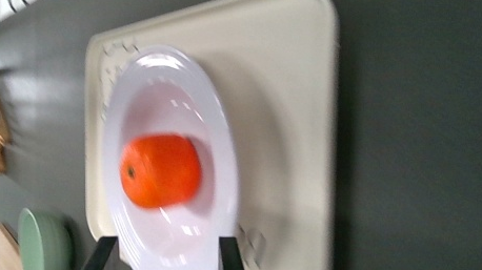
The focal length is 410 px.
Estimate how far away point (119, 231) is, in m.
0.439
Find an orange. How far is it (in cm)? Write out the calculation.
Location: (159, 167)
Edge pixels: (120, 175), (199, 165)
Size in the image = sqrt((199 - 120)**2 + (175 - 165)**2) = 80 px
True size ~ 6.8 cm
Depth = focal length * true size / size in the image = 410 * 6.8 / 80 = 34.9 cm
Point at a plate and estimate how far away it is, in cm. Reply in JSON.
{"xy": [164, 94], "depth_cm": 38.4}
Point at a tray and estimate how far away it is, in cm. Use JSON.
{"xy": [262, 41], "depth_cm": 30.3}
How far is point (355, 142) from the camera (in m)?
0.248
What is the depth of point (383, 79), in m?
0.233
